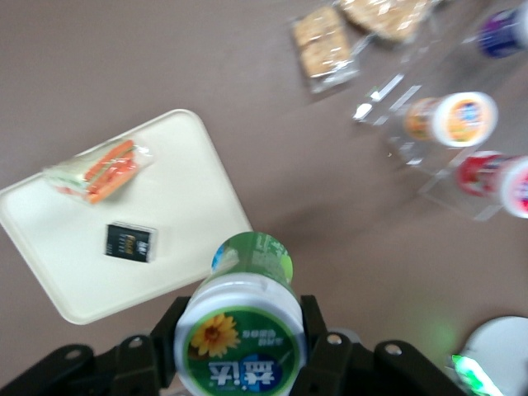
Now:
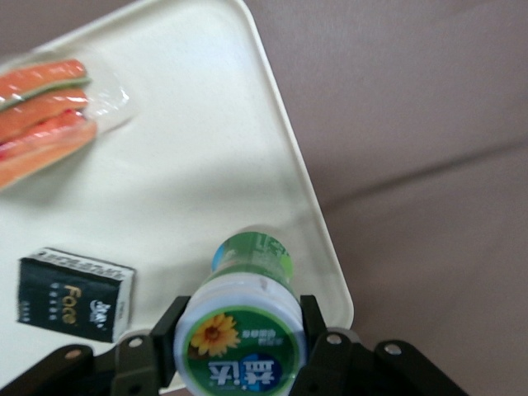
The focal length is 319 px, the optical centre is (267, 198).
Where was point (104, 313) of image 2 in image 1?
[143, 247]
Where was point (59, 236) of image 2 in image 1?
[121, 215]
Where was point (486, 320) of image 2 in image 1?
[319, 246]
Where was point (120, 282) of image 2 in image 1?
[150, 233]
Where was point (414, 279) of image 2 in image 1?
[283, 227]
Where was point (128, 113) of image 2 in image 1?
[152, 160]
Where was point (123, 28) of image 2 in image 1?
[149, 126]
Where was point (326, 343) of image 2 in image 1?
on the gripper
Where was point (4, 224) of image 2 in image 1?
[96, 211]
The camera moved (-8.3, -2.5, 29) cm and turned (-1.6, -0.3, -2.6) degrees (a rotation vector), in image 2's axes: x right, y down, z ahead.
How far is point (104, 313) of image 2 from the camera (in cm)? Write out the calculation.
In image 1: (143, 247)
Lens distortion: small
Corrected for the turn = (143, 247) rotated by (1.6, 0.3, 2.6) degrees = (143, 232)
Disparity in y = 232 - 313 = -81 px
Pixels from centre = 232 - 198 = 34 px
Depth = (focal length * move down - pixels from centre * move ahead) / disparity = (319 * (-2.5) - 34 * 29) / (-81) = (-797.5 - 986) / (-81) = -1783.5 / (-81) = 22.0 cm
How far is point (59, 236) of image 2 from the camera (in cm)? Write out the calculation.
In image 1: (121, 215)
Lens distortion: small
Corrected for the turn = (121, 215) rotated by (1.6, 0.3, 2.6) degrees = (123, 199)
Disparity in x = 123 - 59 = 64 px
Pixels from centre = 123 - 267 = -144 px
Depth = (focal length * move right - pixels from centre * move ahead) / disparity = (319 * (-8.3) - (-144) * 29) / 64 = (-2647.7 - (-4176)) / 64 = 1528.3 / 64 = 23.9 cm
